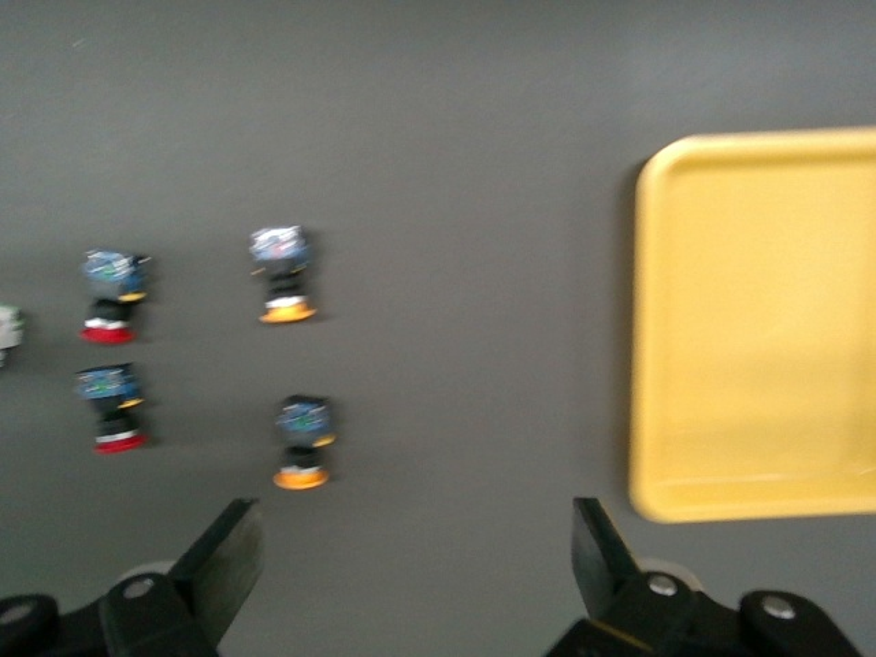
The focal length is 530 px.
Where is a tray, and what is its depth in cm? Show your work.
Pixel: (756, 334)
Opposite edges: (753, 134), (753, 516)
Span in the image = 516 - 134 = 382 px
Actual span ≈ 33.3 cm
Depth = focal length * actual span / span in the image = 530 * 33.3 / 382 = 46.2 cm
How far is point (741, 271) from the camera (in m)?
0.460
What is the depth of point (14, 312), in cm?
46.9
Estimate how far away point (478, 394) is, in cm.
48.4
